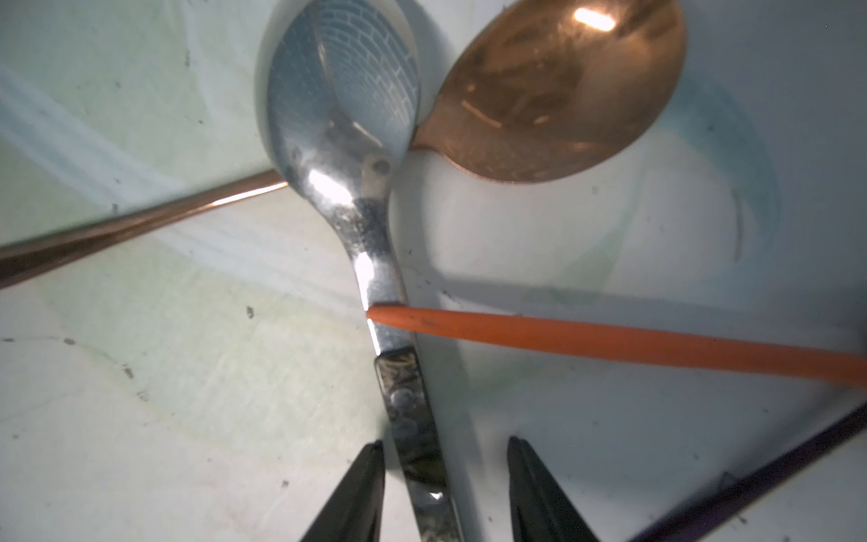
**Question:** If a sideways scanning beam hits the silver spoon @ column 338, row 98 after the copper spoon @ column 558, row 85, is it travelling toward the right or left?
**Answer:** left

**Question:** If the copper spoon @ column 558, row 85 were moved to the other side of the silver spoon @ column 338, row 98, which way would it travel in the picture, left or right?
**Answer:** left

